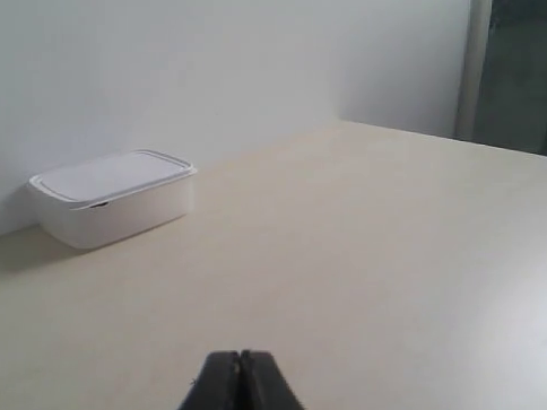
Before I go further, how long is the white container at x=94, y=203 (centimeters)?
19.1
